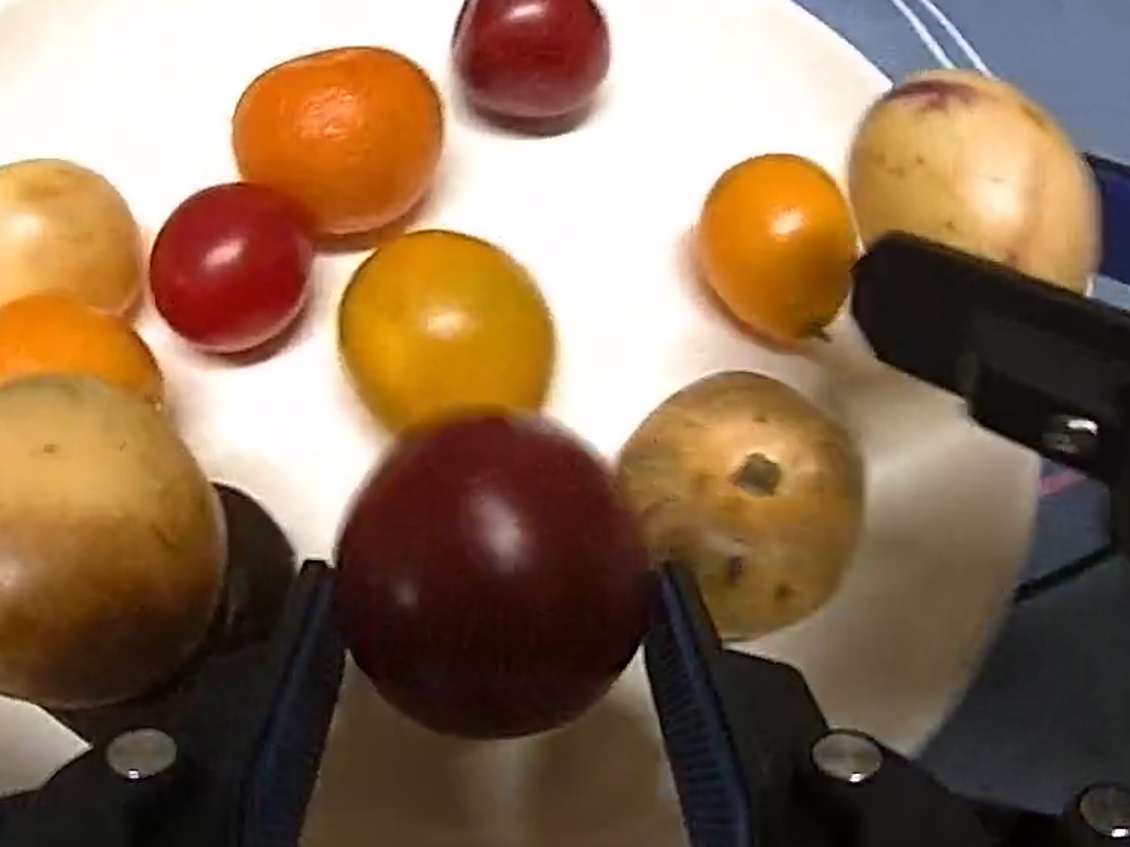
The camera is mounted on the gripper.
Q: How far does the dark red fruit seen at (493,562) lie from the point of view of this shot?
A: 0.098 m
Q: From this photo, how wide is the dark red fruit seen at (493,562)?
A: 0.037 m
